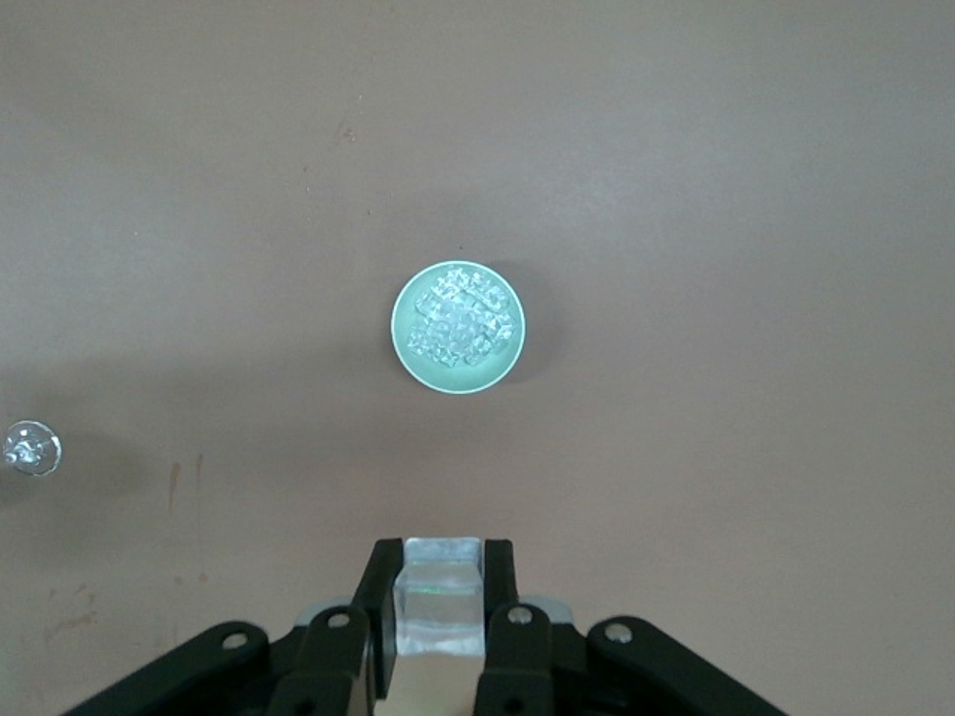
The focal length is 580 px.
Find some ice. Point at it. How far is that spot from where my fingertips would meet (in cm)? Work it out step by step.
Where the fingertips would meet: pixel (442, 570), depth ≈ 16.4 cm
Ice: pixel (460, 322), depth ≈ 60.2 cm
Forward = object depth - fingertip depth = 60.2 - 16.4 = 43.8 cm
Right of the fingertips ≈ -1.1 cm
Down from the fingertips ≈ -9.9 cm
Distance = sqrt(forward^2 + right^2 + down^2) = sqrt(43.8^2 + (-1.1)^2 + (-9.9)^2) = 44.9 cm
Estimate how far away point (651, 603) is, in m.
0.68
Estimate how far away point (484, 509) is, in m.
0.67
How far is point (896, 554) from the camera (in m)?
0.65
